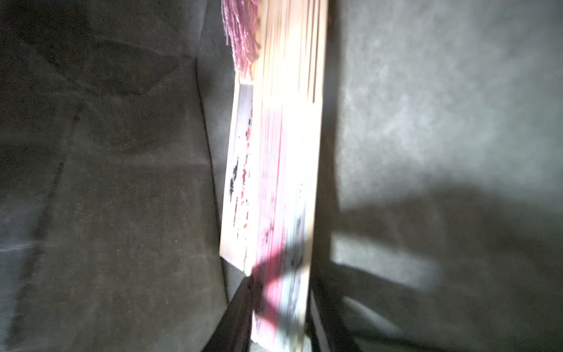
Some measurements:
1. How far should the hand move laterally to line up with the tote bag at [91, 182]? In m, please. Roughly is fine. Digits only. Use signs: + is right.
-0.11
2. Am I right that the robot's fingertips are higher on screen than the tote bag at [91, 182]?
no
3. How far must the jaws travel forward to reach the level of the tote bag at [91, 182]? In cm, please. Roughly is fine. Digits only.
4
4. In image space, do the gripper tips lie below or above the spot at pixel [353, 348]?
above
